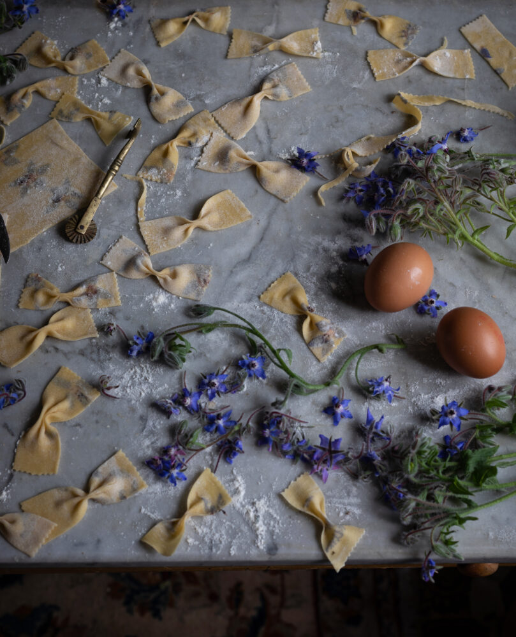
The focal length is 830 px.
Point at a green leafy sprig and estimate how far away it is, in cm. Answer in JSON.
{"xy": [258, 344], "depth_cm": 62.5}
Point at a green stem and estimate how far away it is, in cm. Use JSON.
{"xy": [277, 353], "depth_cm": 61.4}
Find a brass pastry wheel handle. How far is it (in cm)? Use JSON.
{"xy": [85, 219], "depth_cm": 64.0}
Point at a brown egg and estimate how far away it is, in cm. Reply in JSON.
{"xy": [398, 277], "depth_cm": 60.0}
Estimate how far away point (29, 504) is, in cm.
59.8
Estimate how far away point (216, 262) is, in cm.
64.6
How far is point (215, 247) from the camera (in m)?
0.65
